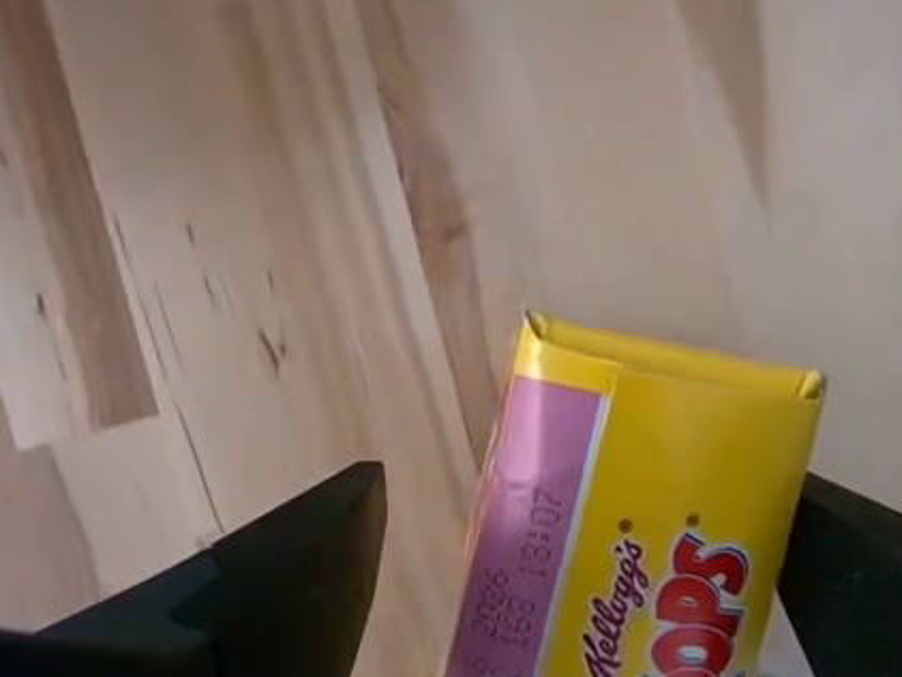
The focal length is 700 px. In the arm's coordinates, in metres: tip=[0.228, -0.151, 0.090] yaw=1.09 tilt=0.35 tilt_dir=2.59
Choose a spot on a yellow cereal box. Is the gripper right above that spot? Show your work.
Yellow cereal box: pixel (654, 435)
Spot straight below the gripper: (582, 498)
Offset right in the picture ≈ 0.006 m
Offset up in the picture ≈ 0.012 m
Picture right, in the arm's axes = (cos(yaw), sin(yaw)) = (cos(1.09), sin(1.09)) = (0.462, 0.887)
Picture up, in the arm's axes = (-sin(yaw), cos(yaw)) = (-0.887, 0.462)
Move = offset right × picture right + offset up × picture up = 0.006 × (0.462, 0.887) + 0.012 × (-0.887, 0.462) = (-0.008, 0.011) m
Goal = tip + move = (0.228, -0.151) + (-0.008, 0.011) = (0.220, -0.140) m
Distance to move = √((-0.008)² + 0.011²) = 0.014 m
Lined up (within 0.02 m)? 0.014 < 0.02, so yes
